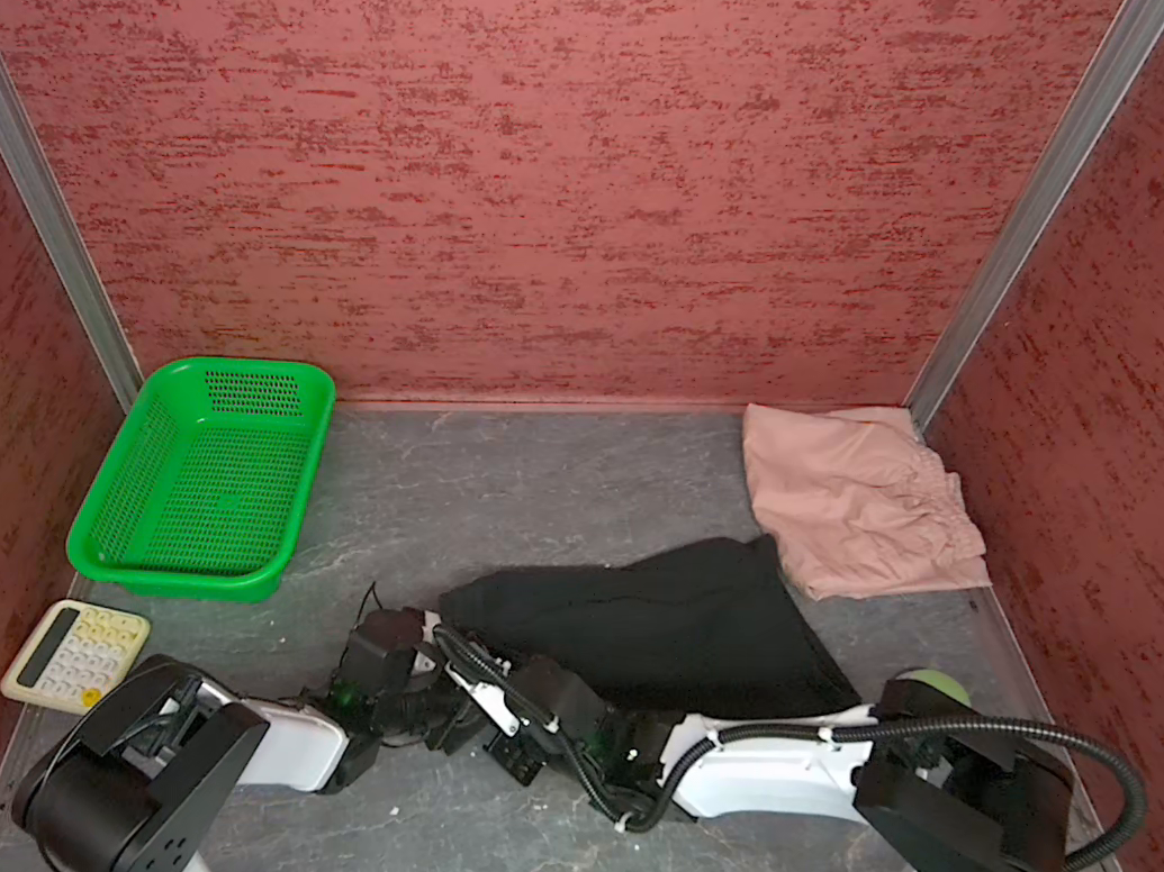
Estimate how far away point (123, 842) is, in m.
0.452
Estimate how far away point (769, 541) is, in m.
1.046
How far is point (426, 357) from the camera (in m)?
1.190
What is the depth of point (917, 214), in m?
1.019
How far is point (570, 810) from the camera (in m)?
0.860
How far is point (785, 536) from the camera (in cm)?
105.7
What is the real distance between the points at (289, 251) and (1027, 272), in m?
0.947
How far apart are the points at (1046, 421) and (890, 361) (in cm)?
25.4
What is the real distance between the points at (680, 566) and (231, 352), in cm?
71.1
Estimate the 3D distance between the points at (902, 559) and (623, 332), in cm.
47.0
